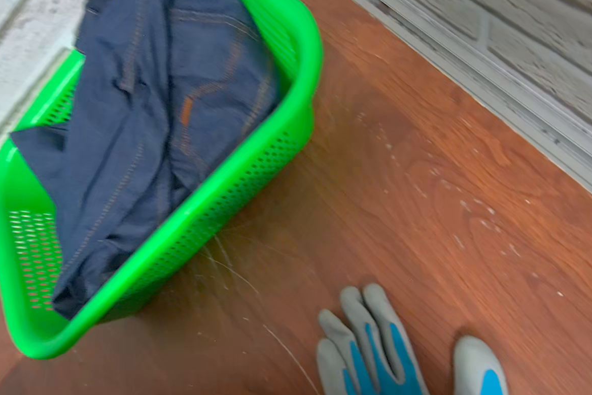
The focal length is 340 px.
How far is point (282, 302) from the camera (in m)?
0.315
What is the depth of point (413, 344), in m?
0.261
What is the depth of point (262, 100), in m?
0.315
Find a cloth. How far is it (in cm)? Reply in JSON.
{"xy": [177, 82], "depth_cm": 34.5}
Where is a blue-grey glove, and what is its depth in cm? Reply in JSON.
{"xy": [370, 374], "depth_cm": 26.3}
